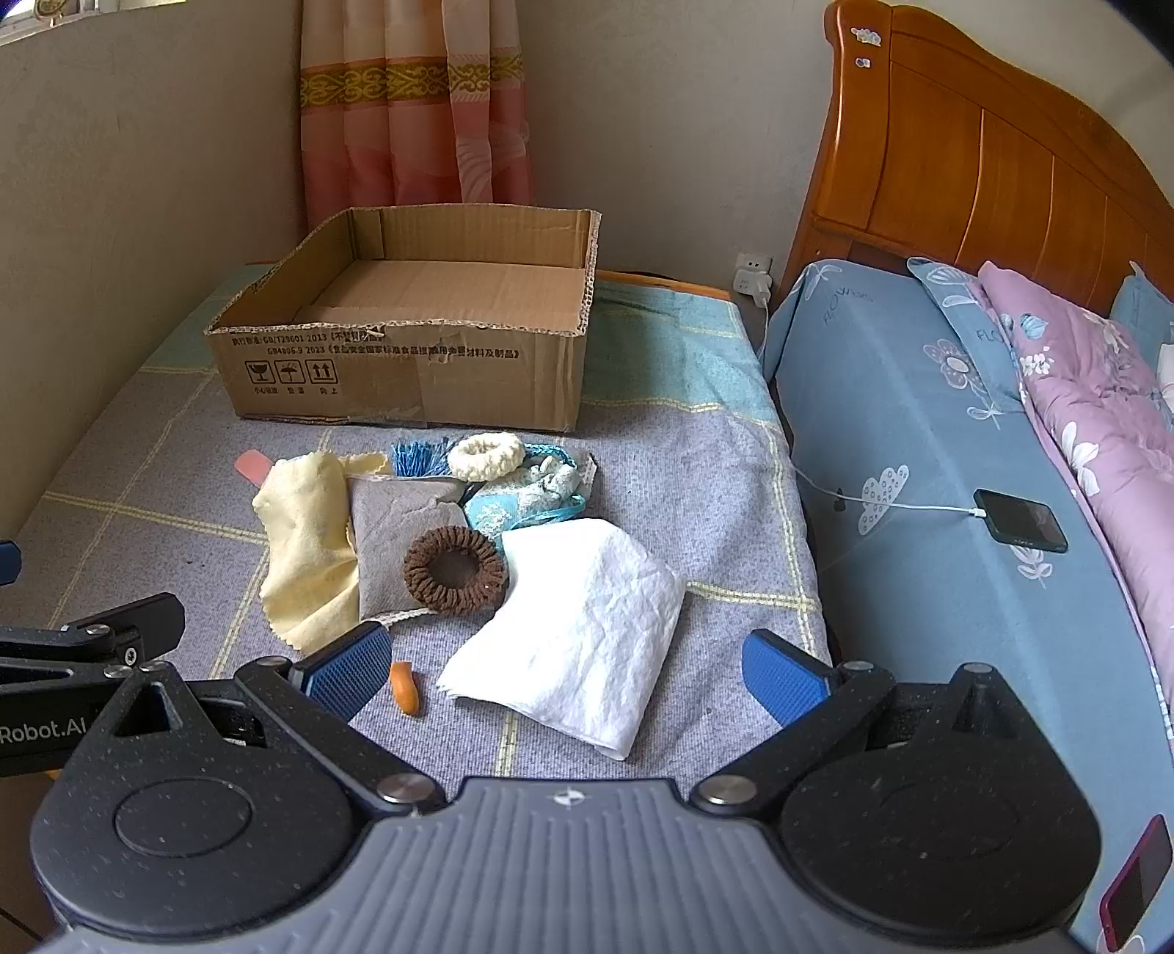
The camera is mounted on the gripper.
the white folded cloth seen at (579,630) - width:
7.8 centimeters.
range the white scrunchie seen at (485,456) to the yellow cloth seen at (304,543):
10.1 centimeters.
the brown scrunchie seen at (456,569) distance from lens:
25.9 centimeters.
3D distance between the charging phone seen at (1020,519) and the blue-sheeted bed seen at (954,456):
12.3 centimeters.
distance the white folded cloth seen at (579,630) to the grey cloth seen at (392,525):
10.9 centimeters.
